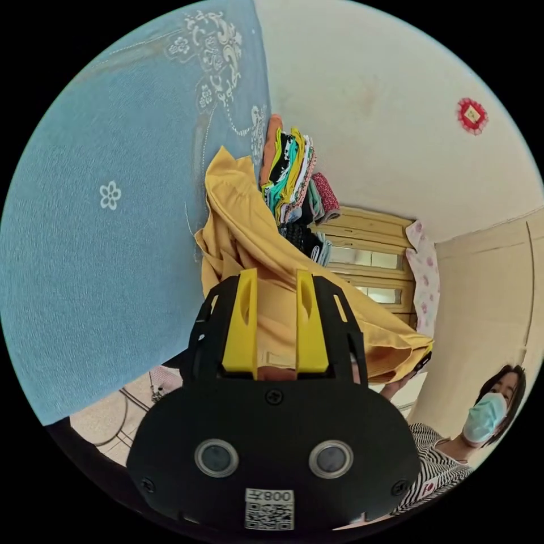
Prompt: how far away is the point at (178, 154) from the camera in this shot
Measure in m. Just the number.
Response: 0.145

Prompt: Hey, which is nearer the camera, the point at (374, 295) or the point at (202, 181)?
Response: point at (202, 181)

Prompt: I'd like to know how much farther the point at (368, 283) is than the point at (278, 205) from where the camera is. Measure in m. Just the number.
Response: 0.863

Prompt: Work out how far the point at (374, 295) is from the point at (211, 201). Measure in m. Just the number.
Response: 1.798

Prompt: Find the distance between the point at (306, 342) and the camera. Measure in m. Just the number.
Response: 0.071

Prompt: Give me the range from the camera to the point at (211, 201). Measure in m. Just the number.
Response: 0.217

